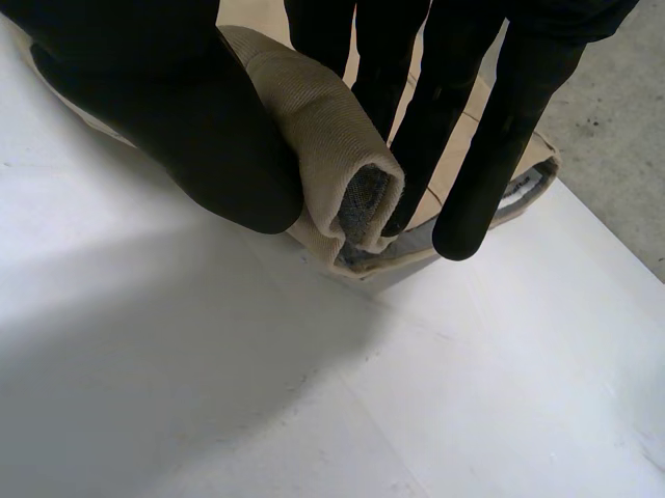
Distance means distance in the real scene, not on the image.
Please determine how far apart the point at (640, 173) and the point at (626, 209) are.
~4.8 cm.

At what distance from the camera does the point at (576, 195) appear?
~57.1 cm.

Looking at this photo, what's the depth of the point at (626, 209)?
~54.1 cm.

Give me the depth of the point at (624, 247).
~52.6 cm.

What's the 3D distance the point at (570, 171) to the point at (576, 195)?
~3.4 cm.

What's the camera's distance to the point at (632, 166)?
~52.4 cm.

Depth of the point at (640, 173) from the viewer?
~52.1 cm.

